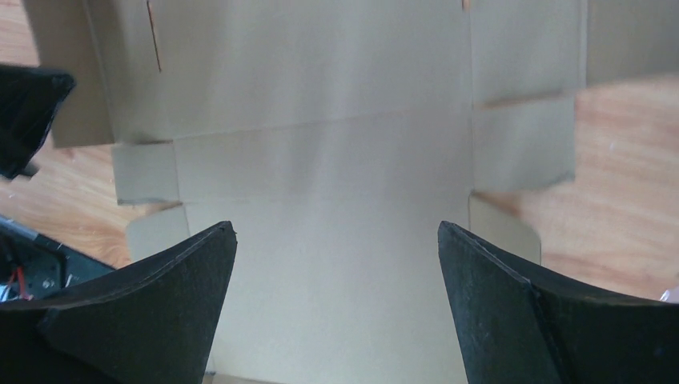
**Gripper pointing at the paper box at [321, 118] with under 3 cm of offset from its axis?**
No.

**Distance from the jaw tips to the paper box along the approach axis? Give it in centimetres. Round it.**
13 cm.

